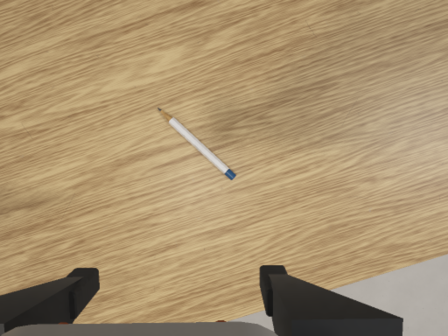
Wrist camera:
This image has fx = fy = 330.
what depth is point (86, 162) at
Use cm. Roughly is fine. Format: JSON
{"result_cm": 39}
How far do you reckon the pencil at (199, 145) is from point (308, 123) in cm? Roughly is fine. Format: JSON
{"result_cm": 13}
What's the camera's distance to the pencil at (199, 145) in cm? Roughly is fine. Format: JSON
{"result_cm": 38}
